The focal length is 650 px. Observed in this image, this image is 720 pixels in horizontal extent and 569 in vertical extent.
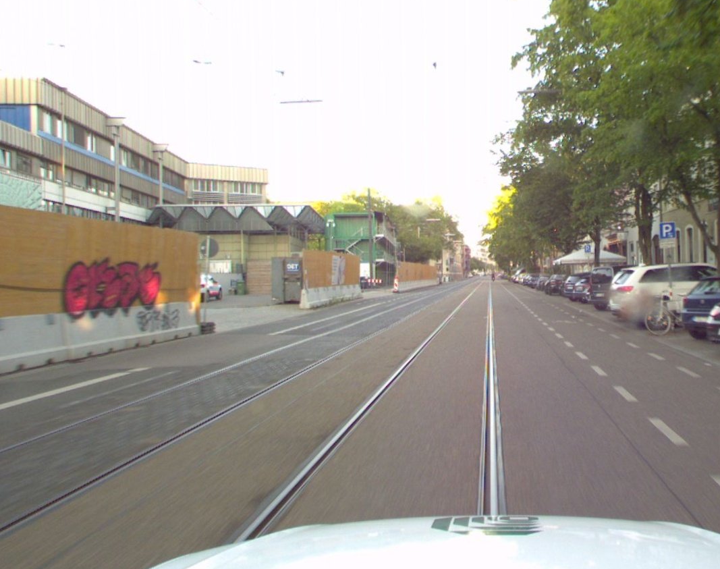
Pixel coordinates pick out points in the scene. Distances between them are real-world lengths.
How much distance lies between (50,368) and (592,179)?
2275 centimetres

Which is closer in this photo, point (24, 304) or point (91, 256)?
point (24, 304)

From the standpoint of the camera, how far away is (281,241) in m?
77.6

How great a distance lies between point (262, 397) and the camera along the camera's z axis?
8626mm

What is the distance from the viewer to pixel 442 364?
10.9 m

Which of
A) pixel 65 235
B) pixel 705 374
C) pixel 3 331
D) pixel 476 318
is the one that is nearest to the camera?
pixel 705 374

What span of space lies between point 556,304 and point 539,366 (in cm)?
2273

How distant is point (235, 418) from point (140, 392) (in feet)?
8.87

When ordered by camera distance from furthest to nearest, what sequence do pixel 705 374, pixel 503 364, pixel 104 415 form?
pixel 503 364 → pixel 705 374 → pixel 104 415

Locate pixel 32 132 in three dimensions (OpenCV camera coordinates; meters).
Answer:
(-22.57, -10.73, 51.35)

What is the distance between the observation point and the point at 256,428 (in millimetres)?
6926

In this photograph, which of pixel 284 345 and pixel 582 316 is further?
pixel 582 316

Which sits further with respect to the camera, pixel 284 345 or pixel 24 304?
pixel 284 345

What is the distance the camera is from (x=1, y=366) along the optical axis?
13.0 m

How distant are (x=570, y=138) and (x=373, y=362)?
20.5 meters

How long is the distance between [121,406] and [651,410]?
6.35 metres

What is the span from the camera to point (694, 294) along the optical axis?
13053 mm

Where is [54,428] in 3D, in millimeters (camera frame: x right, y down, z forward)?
(-3115, 1491, 7667)

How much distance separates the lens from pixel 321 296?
121 feet

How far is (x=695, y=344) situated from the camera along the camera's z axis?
12.6 meters

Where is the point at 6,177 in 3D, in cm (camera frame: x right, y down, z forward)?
(-2229, -696, 4732)

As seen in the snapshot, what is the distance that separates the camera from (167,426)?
7.34 m

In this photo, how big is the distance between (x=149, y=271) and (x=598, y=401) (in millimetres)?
13487
